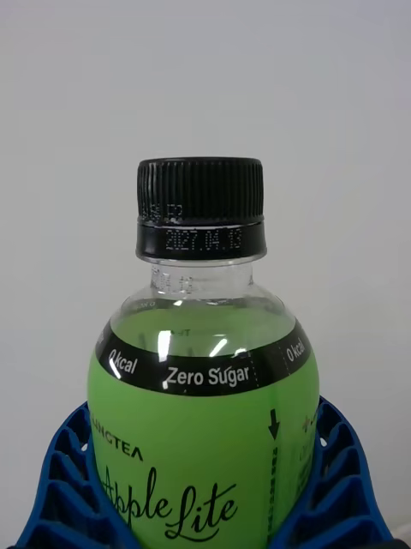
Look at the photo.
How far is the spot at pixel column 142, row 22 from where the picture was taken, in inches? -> 12.3 in
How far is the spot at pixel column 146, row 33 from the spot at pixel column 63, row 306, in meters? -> 0.295 m
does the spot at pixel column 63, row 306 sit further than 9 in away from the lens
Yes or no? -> yes
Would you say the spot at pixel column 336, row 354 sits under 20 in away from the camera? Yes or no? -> yes
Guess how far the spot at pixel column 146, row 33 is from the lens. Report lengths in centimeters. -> 31.3 cm
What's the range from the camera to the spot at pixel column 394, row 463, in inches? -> 10.5 in
